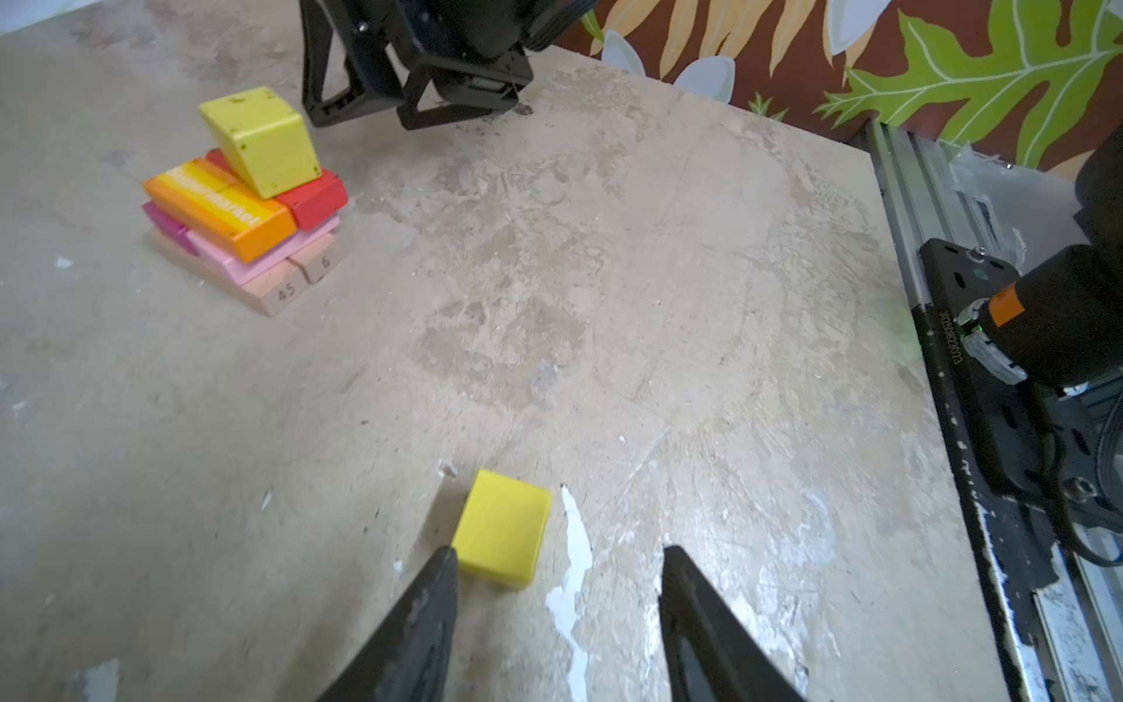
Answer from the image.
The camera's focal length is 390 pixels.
In a horizontally flipped copy of this photo, is the small bright yellow wooden cube seen at [501, 527] to the right or left of the orange bar?
A. left B. right

A

Reading this image like a line of Arabic text, which would you reach first, the small bright yellow wooden cube seen at [501, 527] or the red block seen at [314, 197]?
A. the red block B. the small bright yellow wooden cube

B

Which side of the frame, right or left, is free of the orange bar?
A. right B. left

A

To hold on to the red block seen at [314, 197] with a single half-width crop, which side should I cut away, left or right?
A. left B. right

B

